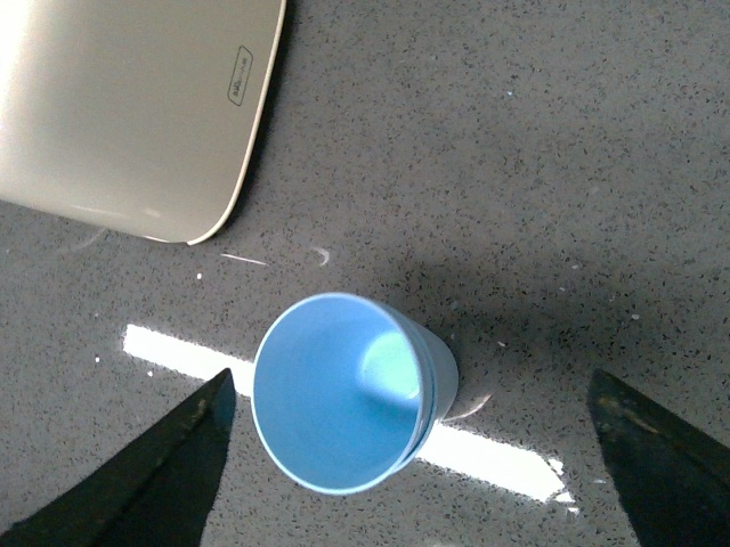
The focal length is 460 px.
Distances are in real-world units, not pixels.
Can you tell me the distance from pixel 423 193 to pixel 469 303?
0.245 feet

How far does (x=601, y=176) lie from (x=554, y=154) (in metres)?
0.03

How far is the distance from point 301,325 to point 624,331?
0.16 meters

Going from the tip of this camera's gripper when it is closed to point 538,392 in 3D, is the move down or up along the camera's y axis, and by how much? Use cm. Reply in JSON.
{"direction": "down", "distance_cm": 3.8}

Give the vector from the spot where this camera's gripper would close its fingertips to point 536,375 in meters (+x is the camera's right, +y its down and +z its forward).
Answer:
(0.083, 0.029, 0.140)

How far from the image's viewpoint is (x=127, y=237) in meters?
0.38

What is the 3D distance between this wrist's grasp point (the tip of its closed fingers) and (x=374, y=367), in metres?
0.17

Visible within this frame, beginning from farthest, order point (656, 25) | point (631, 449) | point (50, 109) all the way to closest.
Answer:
point (656, 25) → point (50, 109) → point (631, 449)

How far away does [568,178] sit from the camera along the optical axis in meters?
0.25

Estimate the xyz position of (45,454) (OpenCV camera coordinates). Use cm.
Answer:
(-27.5, 15.0, 38.5)

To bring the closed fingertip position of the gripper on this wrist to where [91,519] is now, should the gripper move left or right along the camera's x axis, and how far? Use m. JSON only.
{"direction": "left", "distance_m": 0.044}

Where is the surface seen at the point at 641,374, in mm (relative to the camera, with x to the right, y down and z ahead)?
(136, 47, 221)

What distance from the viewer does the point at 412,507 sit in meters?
0.26

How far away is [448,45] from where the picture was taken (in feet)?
0.95

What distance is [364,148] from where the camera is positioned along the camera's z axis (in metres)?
0.30

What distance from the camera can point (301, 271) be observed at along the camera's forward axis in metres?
0.31

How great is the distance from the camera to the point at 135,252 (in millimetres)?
376

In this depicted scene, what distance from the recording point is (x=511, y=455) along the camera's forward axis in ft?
0.79

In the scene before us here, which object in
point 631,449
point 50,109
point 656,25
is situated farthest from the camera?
point 656,25

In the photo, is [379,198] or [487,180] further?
[379,198]

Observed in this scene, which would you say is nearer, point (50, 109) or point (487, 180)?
point (50, 109)

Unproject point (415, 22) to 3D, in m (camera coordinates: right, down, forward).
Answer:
(0.034, -0.173, 0.303)

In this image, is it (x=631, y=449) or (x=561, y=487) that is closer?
(x=631, y=449)

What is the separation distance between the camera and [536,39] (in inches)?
10.53

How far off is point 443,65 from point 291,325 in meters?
0.20

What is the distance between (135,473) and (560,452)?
0.722 feet

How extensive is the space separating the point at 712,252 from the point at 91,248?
44.8 cm
